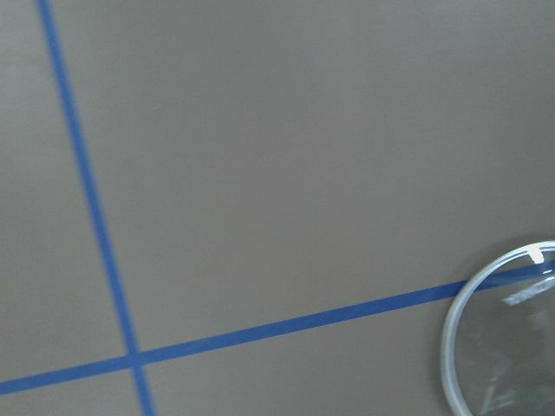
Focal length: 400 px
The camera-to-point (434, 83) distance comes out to 30.7 cm.
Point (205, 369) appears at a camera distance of 31.4 cm.
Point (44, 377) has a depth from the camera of 31.8 cm.
